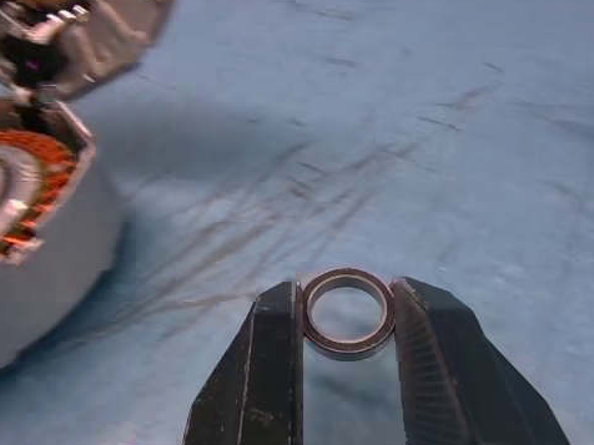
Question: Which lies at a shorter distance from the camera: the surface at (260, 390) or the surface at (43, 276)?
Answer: The surface at (260, 390)

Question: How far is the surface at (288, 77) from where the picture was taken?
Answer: 22.0 centimeters

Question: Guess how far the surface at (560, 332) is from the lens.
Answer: 11.7 centimeters

